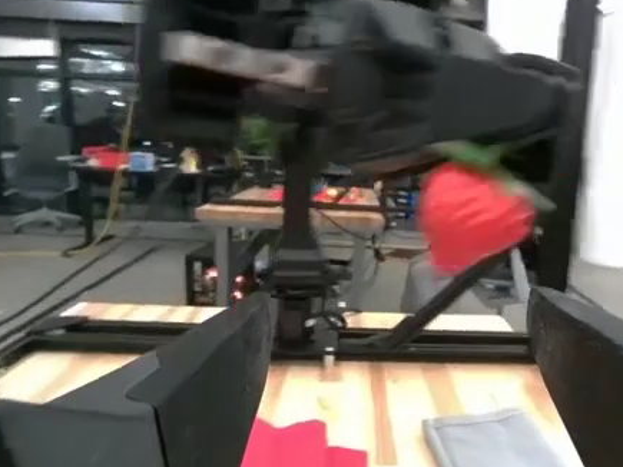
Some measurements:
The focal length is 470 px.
Laterally, the red strawberry at <473, 217> lies away from the gripper tips by 24 mm to the right.
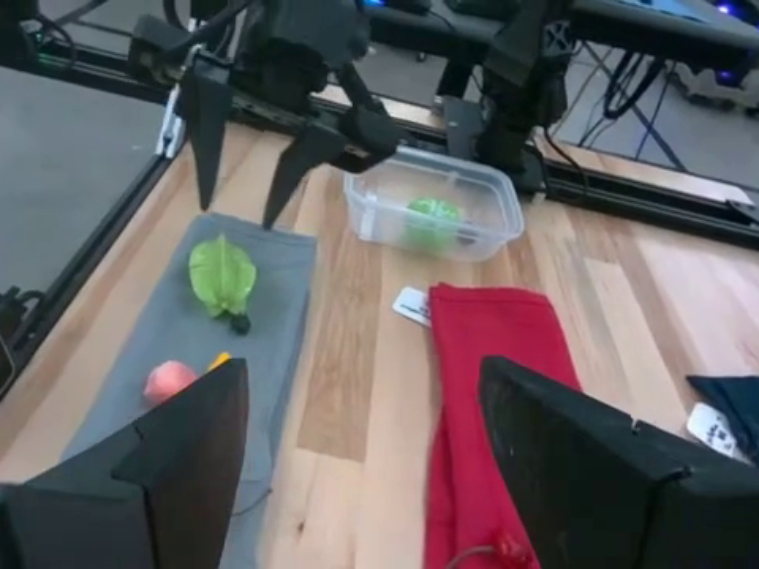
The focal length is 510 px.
Laterally, the round green toy at <437, 220> lies away from the gripper tips by 97 mm to the right.
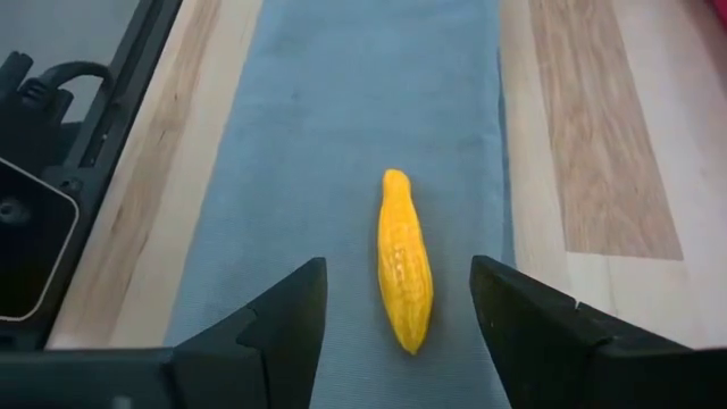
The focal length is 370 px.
Laterally, the yellow toy corn cob lies away from the gripper tips by 3 mm to the right.
